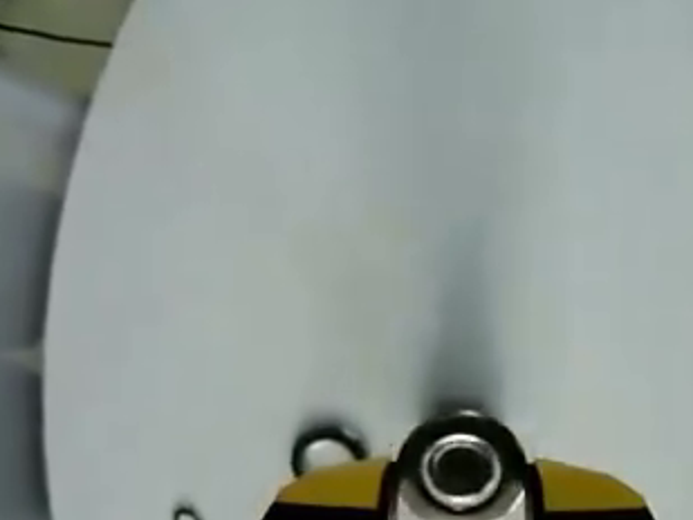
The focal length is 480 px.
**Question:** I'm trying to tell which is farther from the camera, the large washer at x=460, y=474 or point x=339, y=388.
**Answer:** Point x=339, y=388

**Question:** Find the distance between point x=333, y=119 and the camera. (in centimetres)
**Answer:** 22.3 centimetres

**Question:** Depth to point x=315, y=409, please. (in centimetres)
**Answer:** 19.9 centimetres

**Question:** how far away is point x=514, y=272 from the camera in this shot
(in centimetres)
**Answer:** 19.1 centimetres

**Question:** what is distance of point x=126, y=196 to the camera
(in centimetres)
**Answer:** 24.4 centimetres

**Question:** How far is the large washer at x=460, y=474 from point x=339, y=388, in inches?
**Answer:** 3.5 inches

